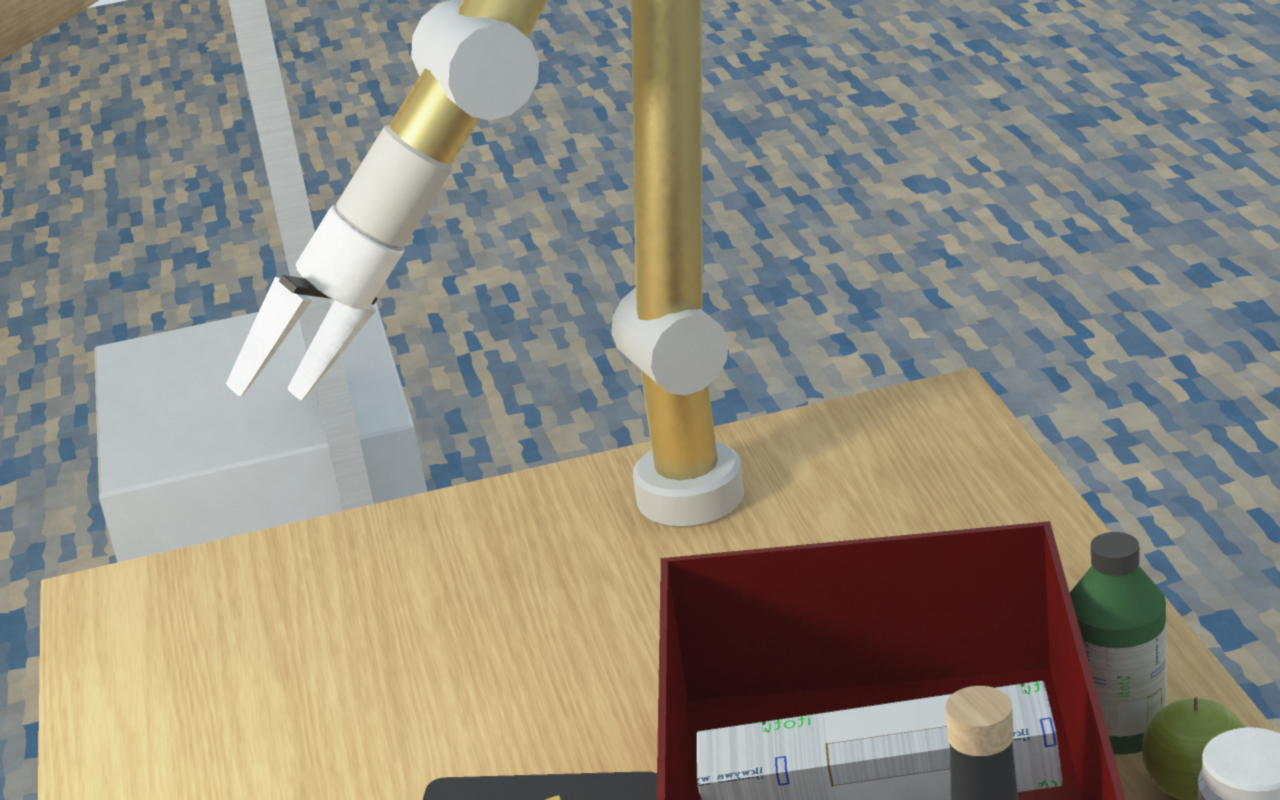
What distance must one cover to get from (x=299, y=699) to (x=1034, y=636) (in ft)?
1.730

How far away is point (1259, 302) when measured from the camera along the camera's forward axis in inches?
132.75

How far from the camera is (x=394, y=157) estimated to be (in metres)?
1.485

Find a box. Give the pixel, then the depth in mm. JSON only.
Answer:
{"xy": [866, 752], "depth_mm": 1260}

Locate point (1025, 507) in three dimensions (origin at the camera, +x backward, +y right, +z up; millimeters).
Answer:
(-1688, 297, -83)

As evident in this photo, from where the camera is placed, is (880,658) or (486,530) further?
(486,530)

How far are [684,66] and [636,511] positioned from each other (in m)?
0.378

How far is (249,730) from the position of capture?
1561mm

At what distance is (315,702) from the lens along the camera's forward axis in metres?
1.581

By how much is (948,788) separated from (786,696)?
0.261m

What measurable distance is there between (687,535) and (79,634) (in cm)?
47.8

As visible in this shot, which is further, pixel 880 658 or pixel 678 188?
pixel 678 188

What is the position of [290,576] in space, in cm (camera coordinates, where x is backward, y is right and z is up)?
(-173.3, -27.7, -14.0)

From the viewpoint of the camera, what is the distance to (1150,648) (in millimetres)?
1384

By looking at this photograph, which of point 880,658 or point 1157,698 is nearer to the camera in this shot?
point 1157,698

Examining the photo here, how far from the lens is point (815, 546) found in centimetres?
145.9

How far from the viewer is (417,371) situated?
352.2 centimetres

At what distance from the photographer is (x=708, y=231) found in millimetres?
3850
